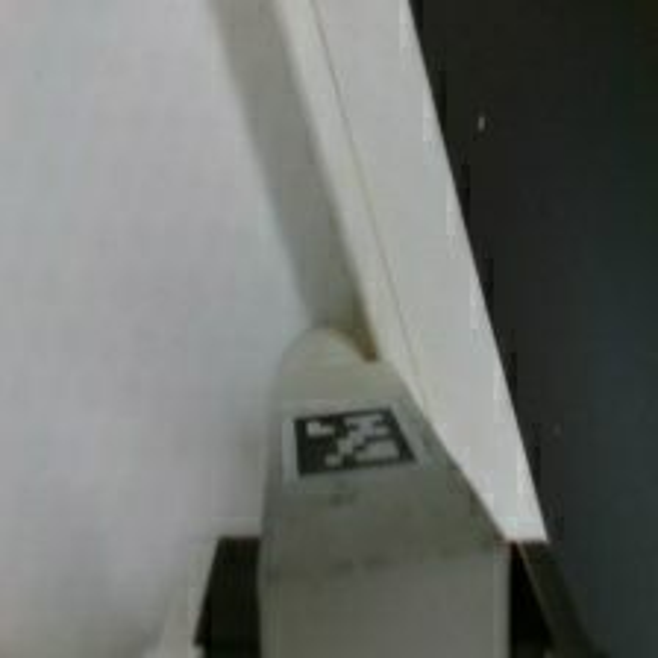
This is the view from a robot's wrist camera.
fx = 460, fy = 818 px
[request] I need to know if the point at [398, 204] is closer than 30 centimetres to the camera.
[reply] yes
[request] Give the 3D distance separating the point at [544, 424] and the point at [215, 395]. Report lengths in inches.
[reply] My estimate is 4.2 inches.
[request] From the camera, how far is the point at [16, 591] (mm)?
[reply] I'd estimate 135 millimetres.
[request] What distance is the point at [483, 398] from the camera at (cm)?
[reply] Maybe 12.0 centimetres.
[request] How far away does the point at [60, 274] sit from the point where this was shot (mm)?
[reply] Approximately 128 millimetres.
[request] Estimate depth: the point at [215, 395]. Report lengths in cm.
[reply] About 13.7 centimetres.
